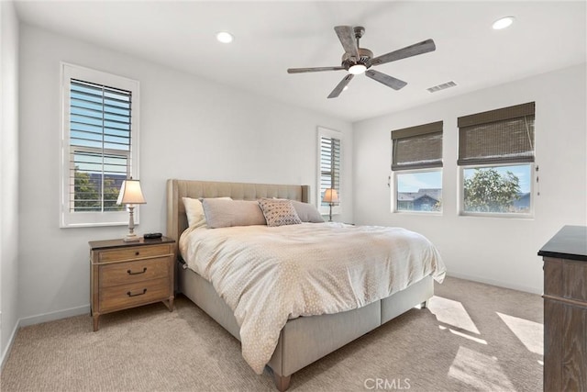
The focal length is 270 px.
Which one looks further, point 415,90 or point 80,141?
point 415,90

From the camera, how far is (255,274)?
5.77 ft

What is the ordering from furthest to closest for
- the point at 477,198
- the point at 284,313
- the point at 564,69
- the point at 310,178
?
the point at 310,178, the point at 477,198, the point at 564,69, the point at 284,313

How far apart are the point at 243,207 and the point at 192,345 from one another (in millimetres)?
1517

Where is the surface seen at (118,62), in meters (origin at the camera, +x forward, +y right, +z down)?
(2.92, -1.88, -1.43)

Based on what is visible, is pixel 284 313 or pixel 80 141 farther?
pixel 80 141

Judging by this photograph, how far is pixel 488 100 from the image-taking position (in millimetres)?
3762

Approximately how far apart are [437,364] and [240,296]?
1.44m

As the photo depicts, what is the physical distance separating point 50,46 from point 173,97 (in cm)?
113

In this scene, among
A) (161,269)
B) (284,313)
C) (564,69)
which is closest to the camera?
(284,313)

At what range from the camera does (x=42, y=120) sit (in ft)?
8.18

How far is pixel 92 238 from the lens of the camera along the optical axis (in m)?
2.74

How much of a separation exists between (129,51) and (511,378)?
171 inches

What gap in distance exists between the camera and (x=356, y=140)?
18.1 feet

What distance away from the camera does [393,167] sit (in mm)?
4906

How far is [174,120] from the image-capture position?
10.8 ft

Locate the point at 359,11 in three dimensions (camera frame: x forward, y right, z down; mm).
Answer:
(2238, 550, -1524)

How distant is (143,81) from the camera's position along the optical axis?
307cm

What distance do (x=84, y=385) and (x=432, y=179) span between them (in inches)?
188

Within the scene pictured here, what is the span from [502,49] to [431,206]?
2.40 meters

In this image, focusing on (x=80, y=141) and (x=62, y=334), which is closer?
(x=62, y=334)

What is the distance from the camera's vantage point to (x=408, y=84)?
3650 millimetres

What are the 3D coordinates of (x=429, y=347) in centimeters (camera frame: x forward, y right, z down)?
(211, 106, 118)
